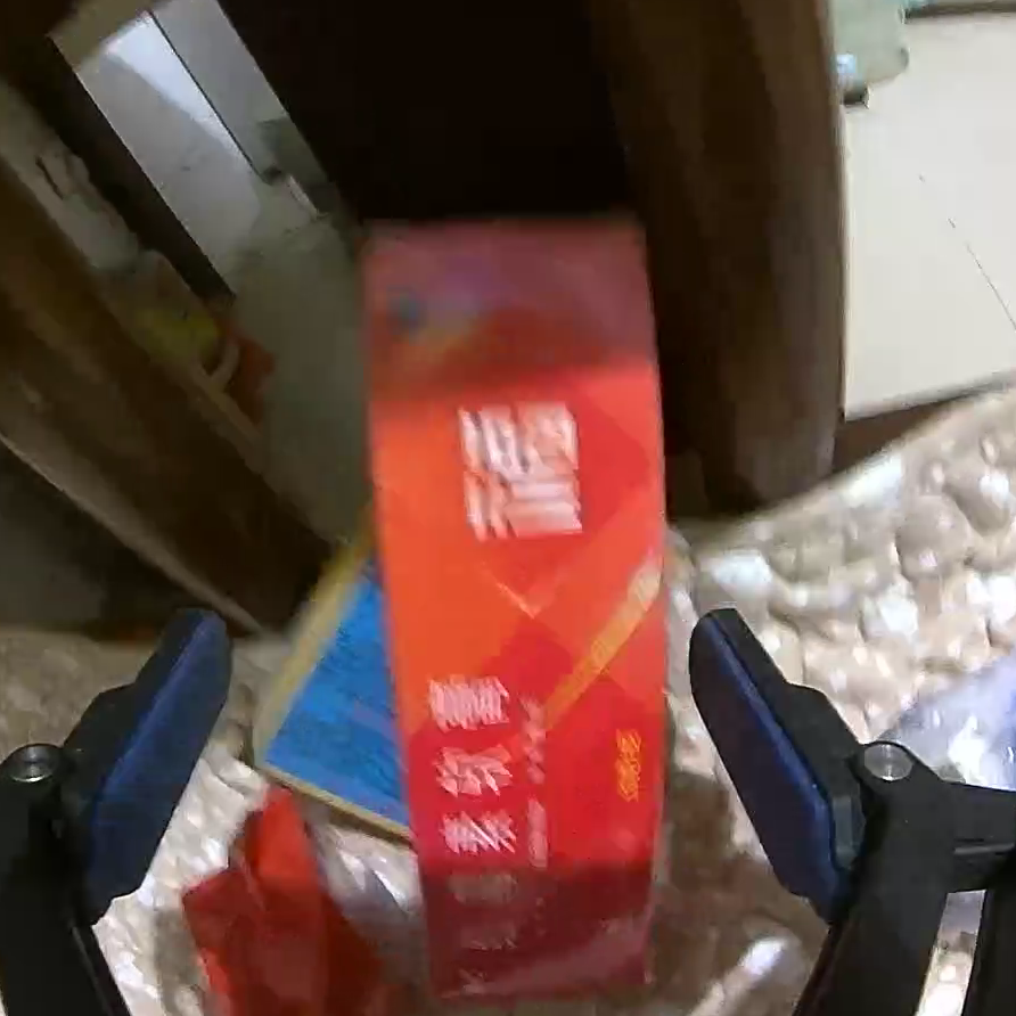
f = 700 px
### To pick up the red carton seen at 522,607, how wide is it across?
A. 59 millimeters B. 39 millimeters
B

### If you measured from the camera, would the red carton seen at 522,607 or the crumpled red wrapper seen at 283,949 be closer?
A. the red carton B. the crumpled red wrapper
A

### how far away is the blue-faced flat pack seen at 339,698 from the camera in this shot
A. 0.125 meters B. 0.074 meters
A

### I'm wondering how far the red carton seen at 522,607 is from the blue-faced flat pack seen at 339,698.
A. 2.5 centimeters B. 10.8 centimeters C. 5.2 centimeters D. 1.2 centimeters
C

